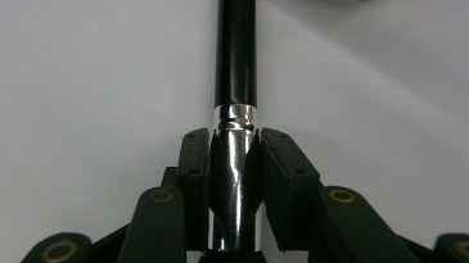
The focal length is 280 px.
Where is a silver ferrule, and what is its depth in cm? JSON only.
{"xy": [235, 180], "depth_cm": 8.0}
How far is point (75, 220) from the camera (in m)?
0.11
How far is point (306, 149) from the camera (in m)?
0.11
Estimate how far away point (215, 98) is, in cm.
9.2
